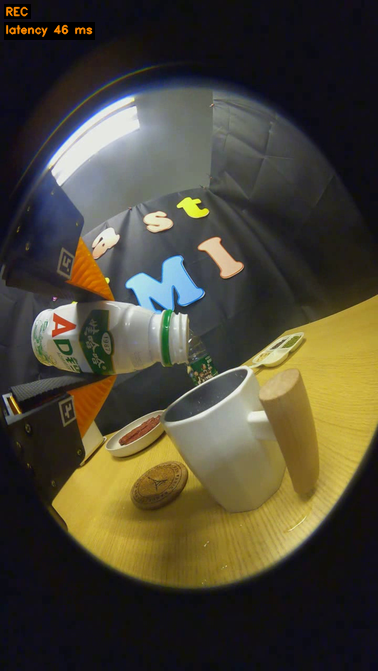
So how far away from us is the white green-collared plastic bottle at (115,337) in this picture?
9.6 centimetres
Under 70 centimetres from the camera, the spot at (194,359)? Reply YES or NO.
YES
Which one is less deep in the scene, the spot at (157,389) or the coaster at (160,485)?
the coaster at (160,485)
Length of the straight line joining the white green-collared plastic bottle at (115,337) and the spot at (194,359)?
26.6 centimetres
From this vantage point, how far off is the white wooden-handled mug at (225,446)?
6.9 centimetres
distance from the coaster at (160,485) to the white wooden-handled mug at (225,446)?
12.5 centimetres
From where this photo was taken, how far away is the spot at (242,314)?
82.1 centimetres
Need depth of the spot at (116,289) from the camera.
81.9 centimetres
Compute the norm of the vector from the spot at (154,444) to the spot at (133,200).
158.5 centimetres
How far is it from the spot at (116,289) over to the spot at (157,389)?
55.8 centimetres
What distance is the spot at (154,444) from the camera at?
27.0 centimetres
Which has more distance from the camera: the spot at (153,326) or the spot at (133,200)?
the spot at (133,200)
